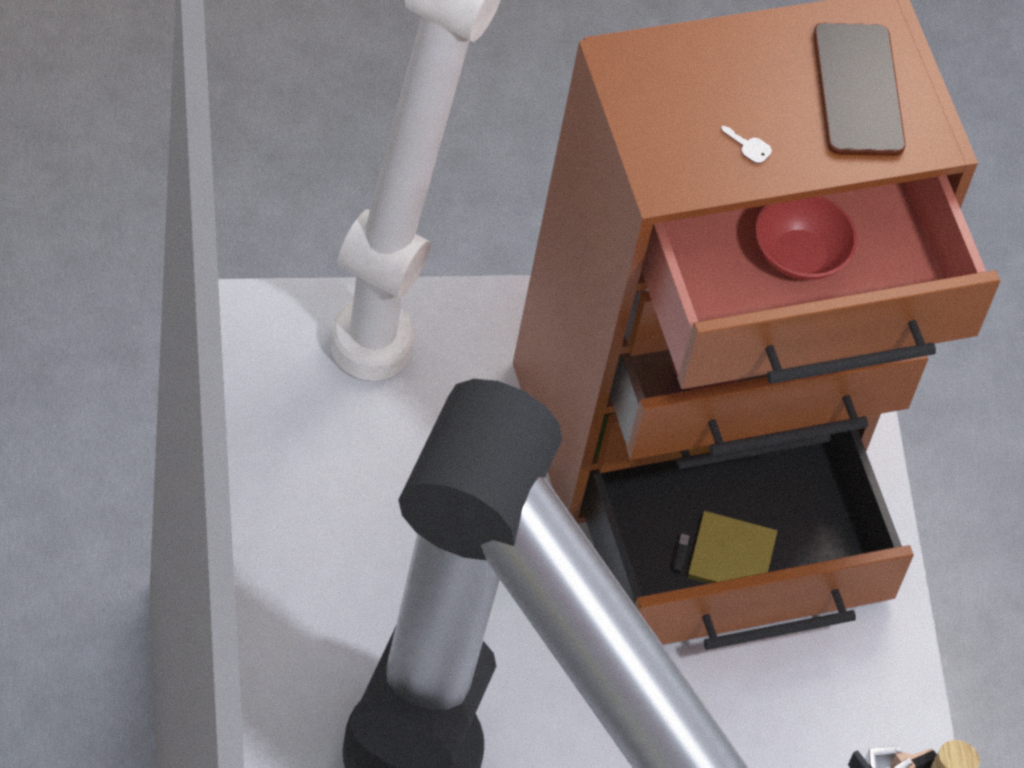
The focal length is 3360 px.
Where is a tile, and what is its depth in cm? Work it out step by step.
Position in the image: (730, 549)
Edge pixels: (696, 544), (769, 562)
Apparent size = √((769 − 696)² + (562 − 544)²) = 75 px
Actual size ≈ 7.5 cm
Depth = focal length × actual size / apparent size = 3360 × 7.5 / 75 = 336.0 cm
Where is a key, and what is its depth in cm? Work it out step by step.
Position in the image: (750, 147)
Edge pixels: (722, 128), (766, 157)
Apparent size = √((766 − 722)² + (157 − 128)²) = 53 px
Actual size ≈ 4.7 cm
Depth = focal length × actual size / apparent size = 3360 × 4.7 / 53 = 298.0 cm
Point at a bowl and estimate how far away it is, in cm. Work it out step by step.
Position in the image: (806, 237)
Edge pixels: (760, 247), (855, 231)
Apparent size = √((855 − 760)² + (247 − 231)²) = 96 px
Actual size ≈ 8.7 cm
Depth = focal length × actual size / apparent size = 3360 × 8.7 / 96 = 304.5 cm
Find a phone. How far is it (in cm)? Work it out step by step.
Position in the image: (859, 89)
Edge pixels: (821, 94), (896, 84)
Apparent size = √((896 − 821)² + (94 − 84)²) = 76 px
Actual size ≈ 7.0 cm
Depth = focal length × actual size / apparent size = 3360 × 7.0 / 76 = 309.5 cm
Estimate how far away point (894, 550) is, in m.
3.283
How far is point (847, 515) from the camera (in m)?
3.403
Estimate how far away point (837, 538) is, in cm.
338.7
